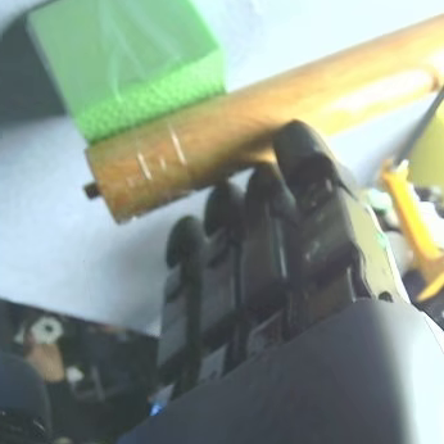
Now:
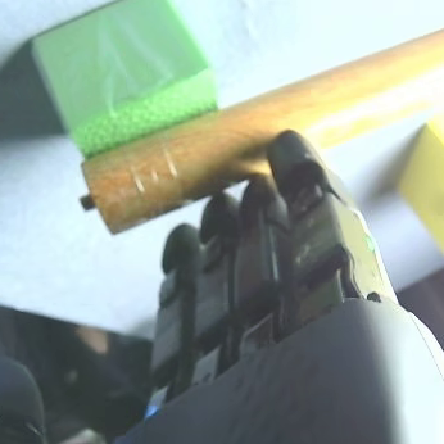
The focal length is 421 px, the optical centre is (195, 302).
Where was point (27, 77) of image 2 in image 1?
[23, 53]
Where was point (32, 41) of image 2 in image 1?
[27, 14]
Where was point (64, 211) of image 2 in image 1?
[61, 197]
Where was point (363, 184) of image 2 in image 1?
[368, 173]
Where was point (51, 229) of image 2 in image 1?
[48, 216]
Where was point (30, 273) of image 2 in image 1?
[25, 264]
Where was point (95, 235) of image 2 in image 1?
[95, 224]
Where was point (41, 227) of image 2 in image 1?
[37, 215]
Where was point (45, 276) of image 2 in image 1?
[41, 267]
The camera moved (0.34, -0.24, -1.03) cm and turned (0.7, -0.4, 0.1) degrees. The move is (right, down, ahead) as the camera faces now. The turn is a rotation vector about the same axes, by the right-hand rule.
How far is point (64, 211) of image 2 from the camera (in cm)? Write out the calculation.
Match in image 1: (61, 197)
Lens distortion: small
Without the rotation = (61, 197) rotated by (-0.7, 0.4, -0.1) degrees = (64, 203)
Disparity in y = 203 - 211 = -8 px, too small to triangulate
Estimated depth ≈ 28.8 cm
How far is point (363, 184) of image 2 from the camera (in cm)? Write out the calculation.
Match in image 1: (368, 173)
Lens distortion: small
Without the rotation = (368, 173) rotated by (-0.7, 0.4, -0.1) degrees = (371, 178)
Disparity in x = 371 - 363 = 8 px, too small to triangulate
Estimated depth ≈ 43.3 cm
